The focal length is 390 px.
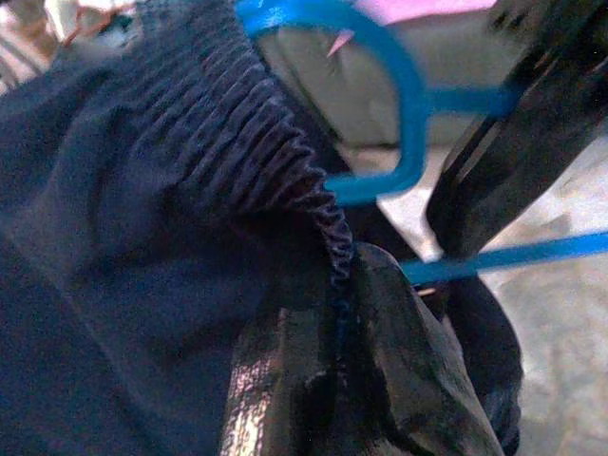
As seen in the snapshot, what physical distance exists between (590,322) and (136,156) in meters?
0.830

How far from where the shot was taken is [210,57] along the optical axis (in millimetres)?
77

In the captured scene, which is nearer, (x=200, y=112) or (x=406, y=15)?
(x=200, y=112)

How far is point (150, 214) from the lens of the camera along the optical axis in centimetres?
8.2

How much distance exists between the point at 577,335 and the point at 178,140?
81.1 cm

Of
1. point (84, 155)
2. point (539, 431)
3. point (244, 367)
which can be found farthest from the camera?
point (539, 431)

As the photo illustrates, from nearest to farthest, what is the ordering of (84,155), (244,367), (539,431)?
(244,367), (84,155), (539,431)

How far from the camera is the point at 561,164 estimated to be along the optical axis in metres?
0.127

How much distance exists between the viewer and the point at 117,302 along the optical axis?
0.091 metres

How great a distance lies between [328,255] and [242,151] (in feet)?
0.086

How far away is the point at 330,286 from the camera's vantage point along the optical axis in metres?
0.069

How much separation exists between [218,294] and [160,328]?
17 millimetres

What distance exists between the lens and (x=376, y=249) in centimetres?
7.7

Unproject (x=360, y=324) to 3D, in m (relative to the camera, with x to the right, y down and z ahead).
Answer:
(0.009, 0.016, 0.064)

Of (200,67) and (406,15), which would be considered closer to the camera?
(200,67)

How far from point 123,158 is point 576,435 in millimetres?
760

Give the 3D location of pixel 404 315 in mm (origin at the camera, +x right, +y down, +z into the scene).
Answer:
(16, 15, 63)

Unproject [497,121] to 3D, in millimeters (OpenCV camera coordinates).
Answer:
(59, -33, 116)

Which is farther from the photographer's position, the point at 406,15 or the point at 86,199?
the point at 406,15

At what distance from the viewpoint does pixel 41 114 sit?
0.276 ft

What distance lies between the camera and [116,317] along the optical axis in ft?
0.302

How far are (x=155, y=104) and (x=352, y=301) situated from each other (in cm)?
5.5

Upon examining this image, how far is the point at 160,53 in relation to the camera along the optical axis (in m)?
0.078
